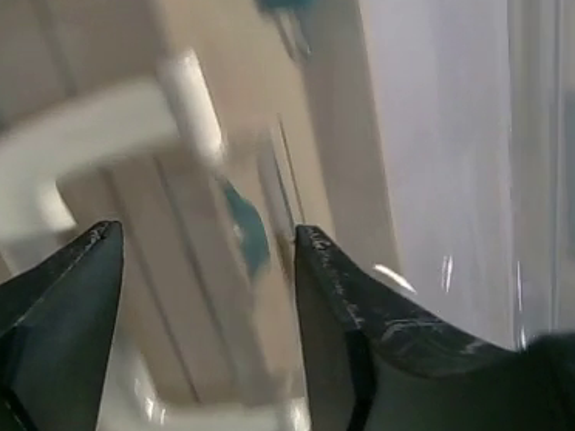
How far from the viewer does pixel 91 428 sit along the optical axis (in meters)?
0.120

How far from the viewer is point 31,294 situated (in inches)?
3.69

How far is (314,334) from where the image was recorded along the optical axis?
111mm

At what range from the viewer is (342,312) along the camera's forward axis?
91mm

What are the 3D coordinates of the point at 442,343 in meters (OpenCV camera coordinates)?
(0.019, 0.016, 0.079)

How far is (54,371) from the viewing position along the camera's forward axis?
0.303ft

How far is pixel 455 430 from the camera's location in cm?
5.1

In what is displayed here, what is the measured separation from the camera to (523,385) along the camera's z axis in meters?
0.040

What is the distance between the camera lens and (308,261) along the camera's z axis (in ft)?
0.388

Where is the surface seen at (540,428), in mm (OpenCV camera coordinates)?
(15, 13, 39)

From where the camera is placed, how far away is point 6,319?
83 mm

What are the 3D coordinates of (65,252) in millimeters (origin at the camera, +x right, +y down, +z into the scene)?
(-44, 7, 116)
